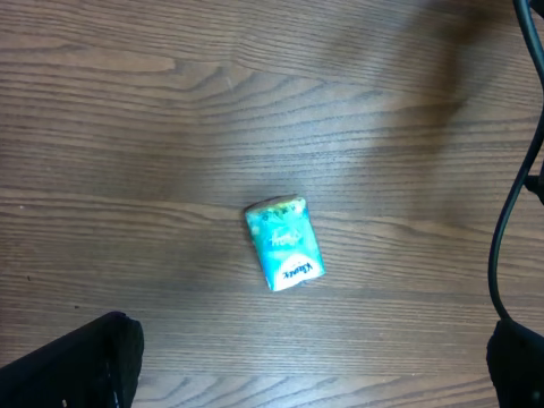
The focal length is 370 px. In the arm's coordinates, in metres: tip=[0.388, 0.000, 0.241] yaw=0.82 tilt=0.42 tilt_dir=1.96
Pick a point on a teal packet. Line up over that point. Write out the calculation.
Teal packet: pixel (279, 221)
Spot straight below the gripper: (262, 226)
Error right in the picture ≈ 0.014 m
Error up in the picture ≈ 0.004 m
Picture right, in the arm's axes = (cos(yaw), sin(yaw)) = (cos(0.82), sin(0.82)) = (0.682, 0.731)
Picture up, in the arm's axes = (-sin(yaw), cos(yaw)) = (-0.731, 0.682)
Move = error right * picture right + error up * picture up = 0.014 * (0.682, 0.731) + 0.004 * (-0.731, 0.682) = (0.007, 0.013) m
Target = tip + move = (0.388, 0.000) + (0.007, 0.013) = (0.395, 0.013) m
Distance to move = sqrt(0.007^2 + 0.013^2) = 0.015 m
Lined up already (within 0.02 m)? 0.015 < 0.02, so yes
